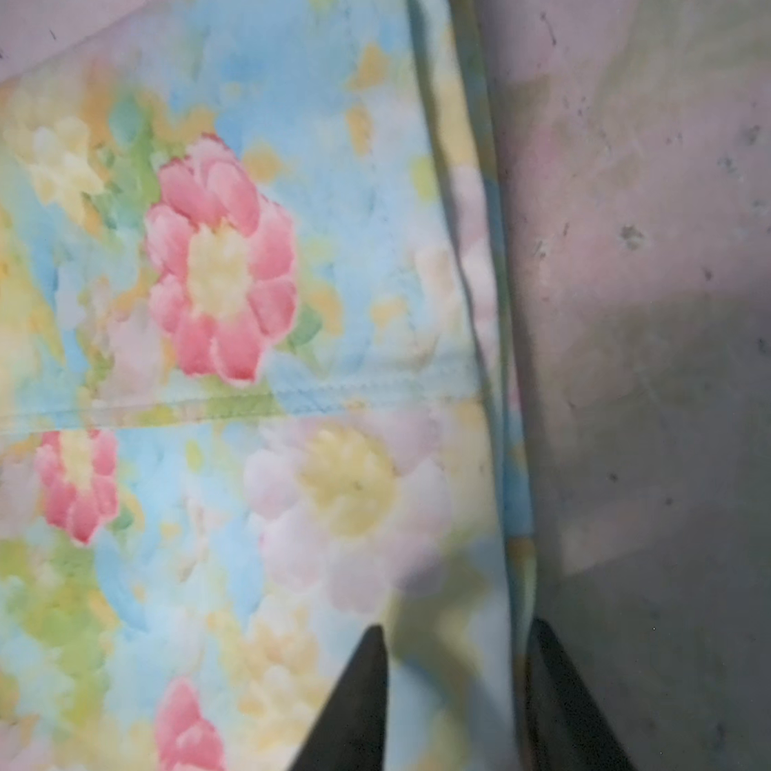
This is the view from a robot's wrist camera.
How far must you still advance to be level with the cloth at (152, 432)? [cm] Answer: 3.8 cm
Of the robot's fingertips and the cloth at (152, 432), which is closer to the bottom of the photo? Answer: the robot's fingertips
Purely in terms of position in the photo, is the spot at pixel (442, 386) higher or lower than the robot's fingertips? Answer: higher
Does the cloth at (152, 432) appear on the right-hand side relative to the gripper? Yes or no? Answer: no
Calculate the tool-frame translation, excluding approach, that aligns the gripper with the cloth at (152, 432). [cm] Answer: left: 7.4 cm, then up: 2.3 cm
